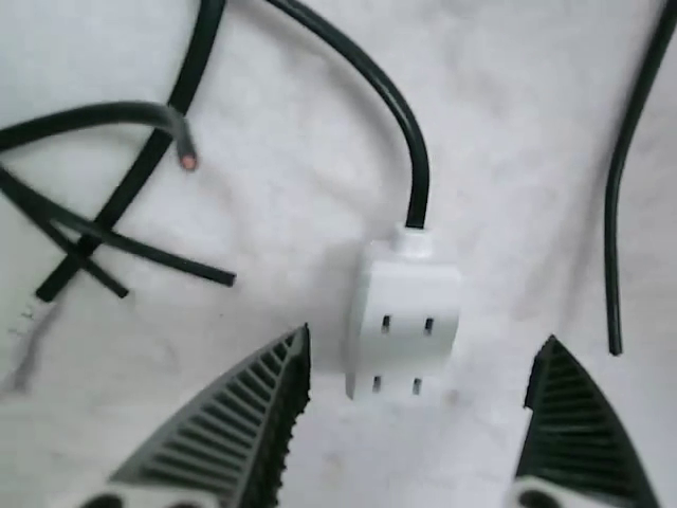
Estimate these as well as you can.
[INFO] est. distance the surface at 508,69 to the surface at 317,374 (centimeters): 11.2
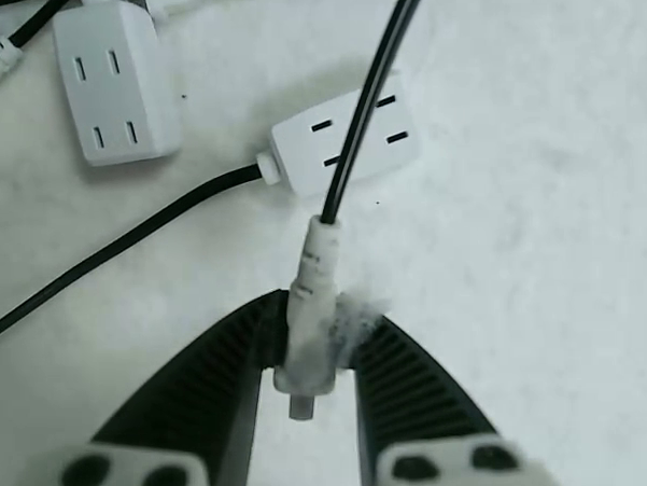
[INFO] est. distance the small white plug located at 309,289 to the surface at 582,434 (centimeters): 14.5
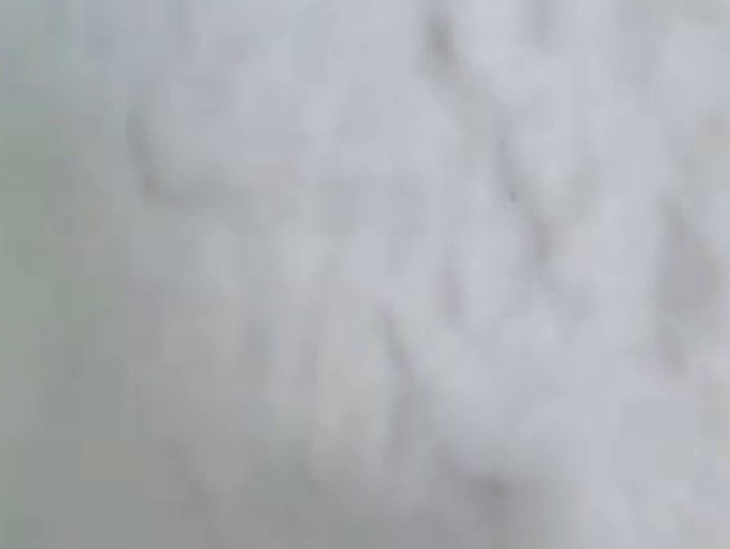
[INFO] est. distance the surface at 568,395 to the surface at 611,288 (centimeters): 1.7
